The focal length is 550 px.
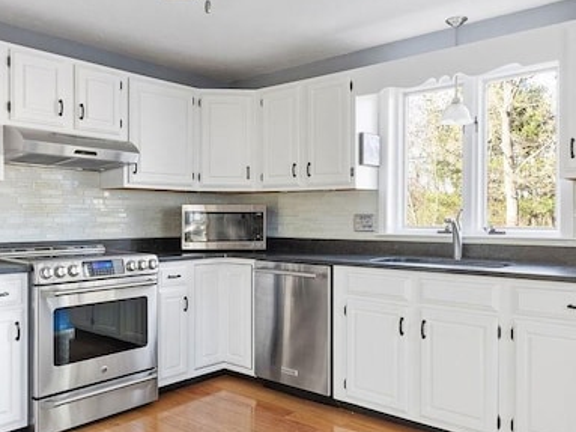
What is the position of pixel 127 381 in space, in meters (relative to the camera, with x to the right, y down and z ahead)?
(-0.99, 1.01, 3.37)

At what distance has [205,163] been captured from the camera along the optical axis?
431 centimetres

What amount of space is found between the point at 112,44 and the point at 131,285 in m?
1.76

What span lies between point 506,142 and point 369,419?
73.7 inches

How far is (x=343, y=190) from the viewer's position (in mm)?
4031

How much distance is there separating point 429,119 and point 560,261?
1.27 m

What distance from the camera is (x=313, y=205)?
435 cm

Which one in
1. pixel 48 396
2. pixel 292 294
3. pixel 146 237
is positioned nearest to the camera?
pixel 48 396

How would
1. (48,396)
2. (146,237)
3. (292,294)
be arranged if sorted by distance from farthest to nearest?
(146,237)
(292,294)
(48,396)

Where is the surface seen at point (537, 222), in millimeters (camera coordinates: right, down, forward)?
(1477, 34, 3307)

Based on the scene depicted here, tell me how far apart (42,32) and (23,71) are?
1.76 feet

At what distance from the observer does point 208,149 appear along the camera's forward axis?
4.32 m

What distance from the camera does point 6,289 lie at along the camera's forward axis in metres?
2.88

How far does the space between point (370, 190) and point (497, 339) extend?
58.4 inches

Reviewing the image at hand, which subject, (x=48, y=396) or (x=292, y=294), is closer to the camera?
(x=48, y=396)

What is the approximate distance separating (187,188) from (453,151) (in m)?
1.97

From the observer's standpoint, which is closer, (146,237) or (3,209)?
(3,209)

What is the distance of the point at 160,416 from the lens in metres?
3.32

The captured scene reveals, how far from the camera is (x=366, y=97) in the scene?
12.3ft

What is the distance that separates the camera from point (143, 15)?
132 inches

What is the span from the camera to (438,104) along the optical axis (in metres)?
3.77

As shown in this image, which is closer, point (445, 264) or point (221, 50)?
point (445, 264)

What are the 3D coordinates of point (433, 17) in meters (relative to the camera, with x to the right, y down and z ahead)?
(0.89, -1.22, 3.39)
